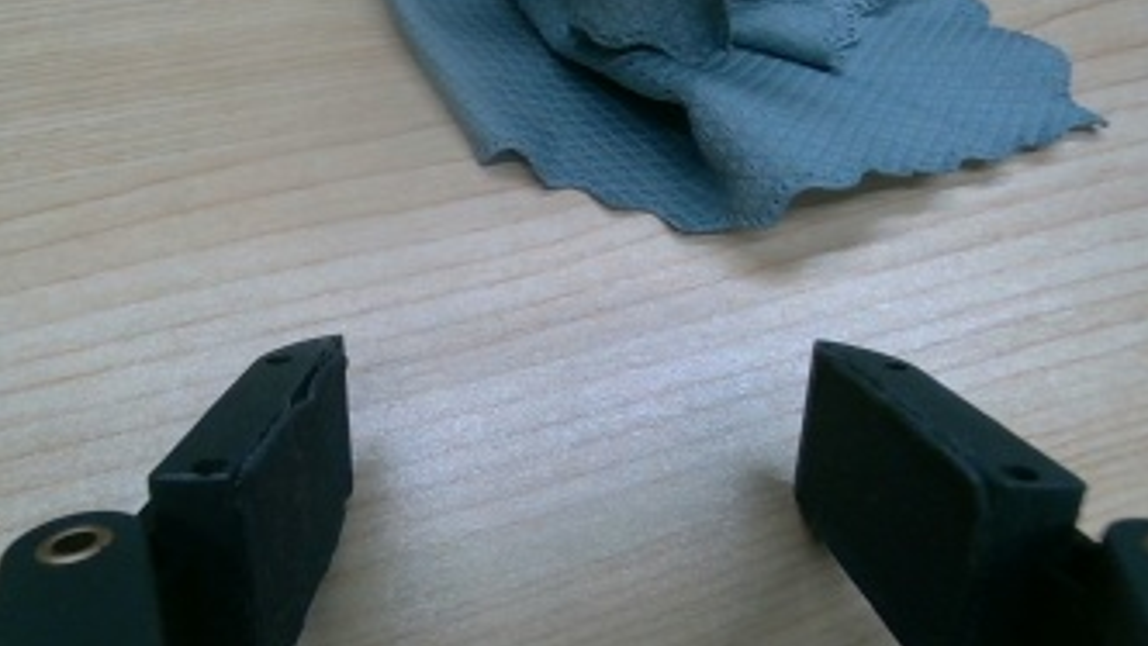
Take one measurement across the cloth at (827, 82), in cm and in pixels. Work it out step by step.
True size: about 12.2 cm
Edges: (433, 82), (1066, 82)
Apparent size = 1066 - 433 = 633 px
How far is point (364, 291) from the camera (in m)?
0.123
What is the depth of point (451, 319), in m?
0.120
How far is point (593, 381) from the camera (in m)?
0.115
